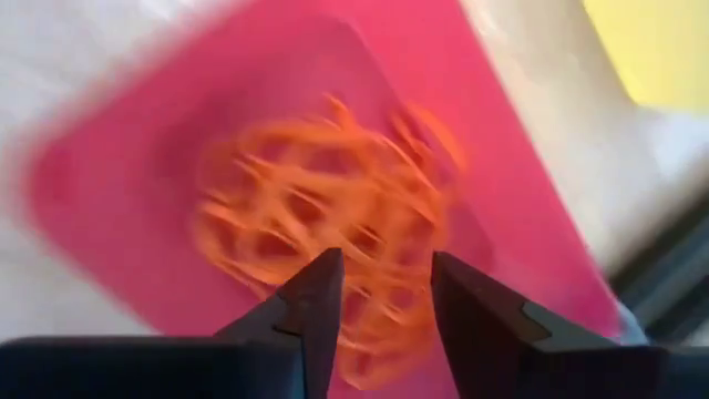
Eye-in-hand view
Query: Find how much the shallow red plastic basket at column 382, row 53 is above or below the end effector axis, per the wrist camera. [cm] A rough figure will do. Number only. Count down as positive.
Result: -6
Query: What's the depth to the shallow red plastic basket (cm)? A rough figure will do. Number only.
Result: 16
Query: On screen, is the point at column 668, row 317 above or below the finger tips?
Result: below
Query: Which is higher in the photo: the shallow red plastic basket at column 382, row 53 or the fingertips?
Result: the shallow red plastic basket at column 382, row 53
